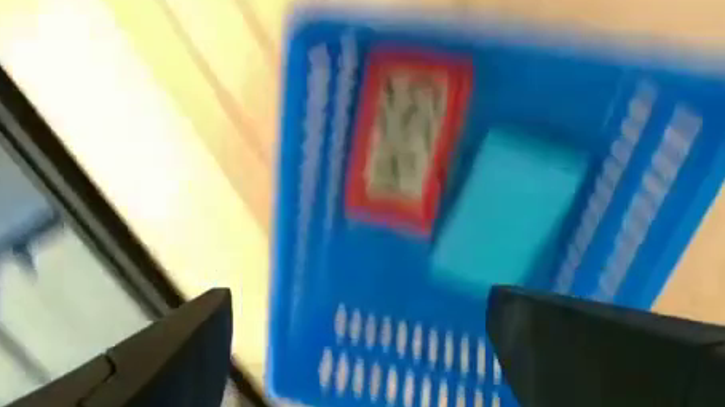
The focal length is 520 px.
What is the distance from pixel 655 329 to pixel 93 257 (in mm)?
263

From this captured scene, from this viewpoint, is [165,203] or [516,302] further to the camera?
[165,203]

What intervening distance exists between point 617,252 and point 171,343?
143mm

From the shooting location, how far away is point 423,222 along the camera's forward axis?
20.6 centimetres

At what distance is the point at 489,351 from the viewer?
0.753ft

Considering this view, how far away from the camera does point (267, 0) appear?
0.19 metres

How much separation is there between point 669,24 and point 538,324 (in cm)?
12.9

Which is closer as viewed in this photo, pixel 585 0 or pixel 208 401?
pixel 208 401

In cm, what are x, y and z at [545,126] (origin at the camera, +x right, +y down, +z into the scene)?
(6.4, -2.7, 19.1)

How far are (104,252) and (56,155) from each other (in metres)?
0.05

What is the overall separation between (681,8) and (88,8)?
21.3 centimetres

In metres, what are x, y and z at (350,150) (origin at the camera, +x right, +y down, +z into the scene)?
(-0.005, -0.020, 0.198)

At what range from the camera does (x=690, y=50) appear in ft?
0.57

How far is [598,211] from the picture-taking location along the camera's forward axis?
188mm

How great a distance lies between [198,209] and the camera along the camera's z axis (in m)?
0.24

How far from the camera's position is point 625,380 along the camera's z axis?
2.75 inches

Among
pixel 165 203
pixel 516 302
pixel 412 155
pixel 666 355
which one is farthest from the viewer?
pixel 165 203

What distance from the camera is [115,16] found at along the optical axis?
8.05 inches

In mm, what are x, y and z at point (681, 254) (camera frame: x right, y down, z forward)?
(83, 14, 143)

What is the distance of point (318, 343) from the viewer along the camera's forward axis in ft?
0.71

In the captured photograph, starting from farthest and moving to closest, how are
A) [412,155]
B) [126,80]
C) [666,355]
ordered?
[126,80] → [412,155] → [666,355]

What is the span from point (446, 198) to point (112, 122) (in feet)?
0.50

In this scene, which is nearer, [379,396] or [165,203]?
[379,396]
